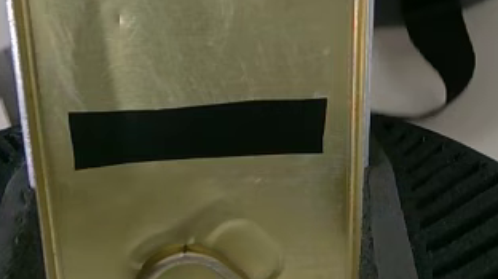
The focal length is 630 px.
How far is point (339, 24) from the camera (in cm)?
10.0
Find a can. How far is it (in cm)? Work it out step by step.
Pixel: (192, 10)
Endpoints: (27, 156), (364, 156)
Apparent span = 364 - 27 = 337 px
True span ≈ 5.4 cm
Distance = focal length · true span / apparent span = 630 · 5.4 / 337 = 10.1 cm
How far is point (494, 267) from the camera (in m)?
0.078
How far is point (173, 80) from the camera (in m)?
0.099
